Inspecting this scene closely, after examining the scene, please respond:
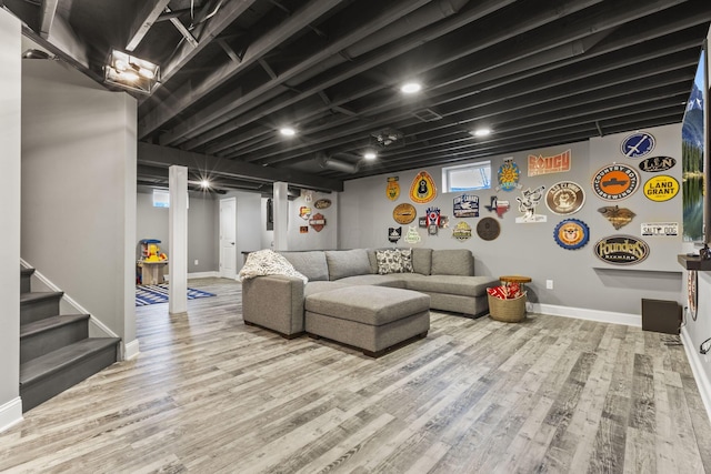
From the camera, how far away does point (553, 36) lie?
84.7 inches

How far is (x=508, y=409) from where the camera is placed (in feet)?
6.81

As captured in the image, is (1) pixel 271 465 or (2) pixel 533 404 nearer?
(1) pixel 271 465

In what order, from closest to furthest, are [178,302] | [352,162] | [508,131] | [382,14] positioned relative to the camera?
[382,14], [508,131], [178,302], [352,162]

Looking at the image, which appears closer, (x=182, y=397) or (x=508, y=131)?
(x=182, y=397)

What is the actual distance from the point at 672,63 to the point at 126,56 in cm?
394

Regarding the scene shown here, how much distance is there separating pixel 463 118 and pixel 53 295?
4.16m

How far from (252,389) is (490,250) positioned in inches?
161

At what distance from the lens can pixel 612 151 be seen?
4.09 metres

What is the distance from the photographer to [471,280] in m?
4.66

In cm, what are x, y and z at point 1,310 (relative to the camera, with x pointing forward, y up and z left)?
(185, -41, 197)

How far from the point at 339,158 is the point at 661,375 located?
14.7ft

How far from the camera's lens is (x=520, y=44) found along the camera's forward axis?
229 cm

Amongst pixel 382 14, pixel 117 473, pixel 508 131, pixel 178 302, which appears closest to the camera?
pixel 117 473

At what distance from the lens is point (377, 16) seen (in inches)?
75.7

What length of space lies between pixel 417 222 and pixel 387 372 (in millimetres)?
3739

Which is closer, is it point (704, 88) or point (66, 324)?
point (704, 88)

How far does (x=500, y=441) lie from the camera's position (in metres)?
1.75

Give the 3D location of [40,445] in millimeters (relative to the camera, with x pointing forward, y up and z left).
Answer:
(1682, -1057, 1594)

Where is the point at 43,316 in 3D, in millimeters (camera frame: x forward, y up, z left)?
(2676, -644, 2509)

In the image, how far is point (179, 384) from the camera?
239 cm

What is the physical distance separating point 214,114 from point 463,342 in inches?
136

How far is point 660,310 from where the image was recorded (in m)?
3.67
